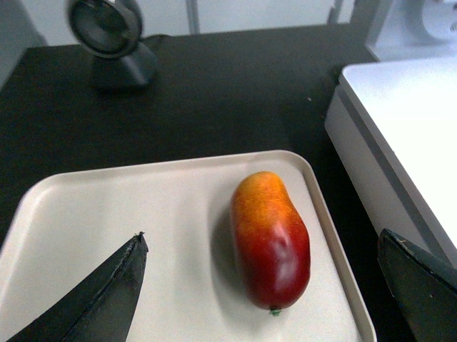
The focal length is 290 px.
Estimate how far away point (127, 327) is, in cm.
8.7
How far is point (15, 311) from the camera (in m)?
0.235
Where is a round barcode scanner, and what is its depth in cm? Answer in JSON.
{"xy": [107, 26], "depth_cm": 35.4}
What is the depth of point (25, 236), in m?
0.274
